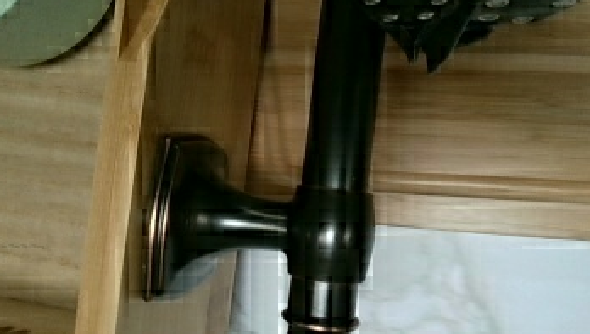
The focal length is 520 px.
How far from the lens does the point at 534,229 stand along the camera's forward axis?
0.22 metres

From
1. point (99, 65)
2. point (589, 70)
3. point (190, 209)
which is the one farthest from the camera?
point (99, 65)

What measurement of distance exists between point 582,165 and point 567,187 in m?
0.01

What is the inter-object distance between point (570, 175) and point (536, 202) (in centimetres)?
1.8

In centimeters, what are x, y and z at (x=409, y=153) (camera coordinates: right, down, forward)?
(5.1, -0.6, 23.2)

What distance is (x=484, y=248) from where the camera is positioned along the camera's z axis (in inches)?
9.34

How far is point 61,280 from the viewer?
0.25m

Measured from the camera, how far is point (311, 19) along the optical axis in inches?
9.50

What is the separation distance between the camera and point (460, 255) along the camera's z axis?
0.786 ft

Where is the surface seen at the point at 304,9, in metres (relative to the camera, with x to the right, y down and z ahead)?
(0.004, -0.074, 0.242)

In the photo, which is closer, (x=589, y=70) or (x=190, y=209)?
(x=190, y=209)

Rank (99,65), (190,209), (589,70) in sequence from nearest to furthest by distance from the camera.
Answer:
(190,209) → (589,70) → (99,65)

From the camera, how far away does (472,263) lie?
0.24m

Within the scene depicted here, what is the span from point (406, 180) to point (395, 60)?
0.179 ft

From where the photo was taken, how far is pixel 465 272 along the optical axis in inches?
9.41

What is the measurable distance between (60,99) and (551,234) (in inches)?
9.21

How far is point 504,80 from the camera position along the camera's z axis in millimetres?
224

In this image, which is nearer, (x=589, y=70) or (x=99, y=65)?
(x=589, y=70)

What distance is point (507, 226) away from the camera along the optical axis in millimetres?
225

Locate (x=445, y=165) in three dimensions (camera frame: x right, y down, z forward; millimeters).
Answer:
(67, -1, 229)

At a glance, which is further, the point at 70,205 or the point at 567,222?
the point at 70,205

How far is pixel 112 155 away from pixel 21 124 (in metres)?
0.15

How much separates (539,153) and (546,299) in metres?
0.07
